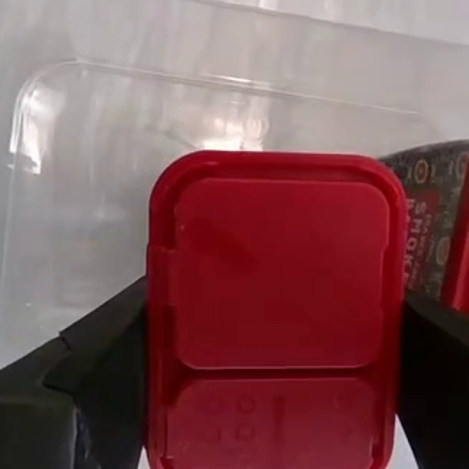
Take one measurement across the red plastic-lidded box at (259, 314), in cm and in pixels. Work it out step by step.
True size ≈ 4.5 cm
Edge pixels: (149, 312), (398, 317)
Size in pixels = √((398 − 149)² + (317 − 312)²) = 249 px
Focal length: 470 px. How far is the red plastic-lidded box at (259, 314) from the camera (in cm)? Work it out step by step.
Depth = focal length × true size ÷ size in pixels = 470 × 4.5 ÷ 249 = 8.5 cm
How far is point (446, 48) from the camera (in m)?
0.206
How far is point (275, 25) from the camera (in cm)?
19.6
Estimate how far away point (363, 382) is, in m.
0.085
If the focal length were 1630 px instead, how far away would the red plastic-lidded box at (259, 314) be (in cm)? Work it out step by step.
Depth = focal length × true size ÷ size in pixels = 1630 × 4.5 ÷ 249 = 29.5 cm
